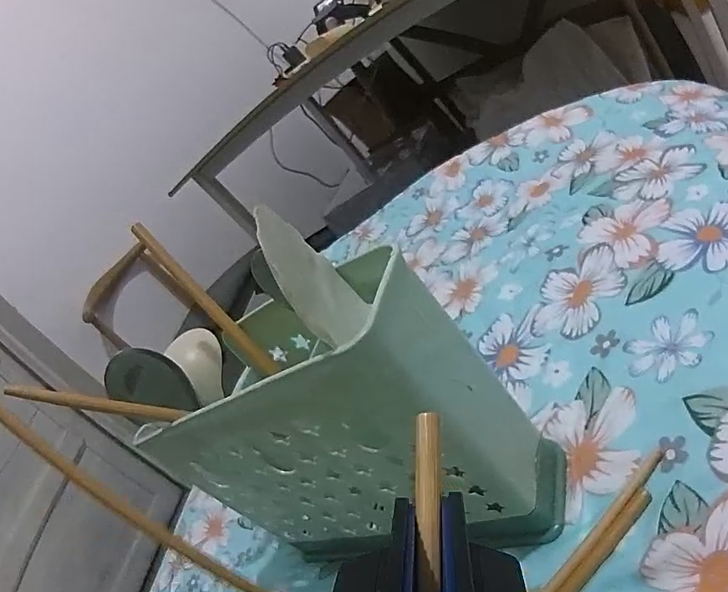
- distance from camera to the surface at (237, 20): 218.0 cm.
- nearer item, the surface at (43, 581) vs the surface at (507, 521): The surface at (507, 521).
- camera depth of the surface at (696, 137): 33.3 cm.
- Distance (the surface at (434, 48), the surface at (496, 107)): 82.1 cm.
- farther target (the surface at (434, 48), the surface at (496, 107)): The surface at (434, 48).
- the surface at (152, 379) observed depth: 28.3 cm.
- the surface at (152, 379) ↔ the surface at (507, 521) distance: 21.1 cm.
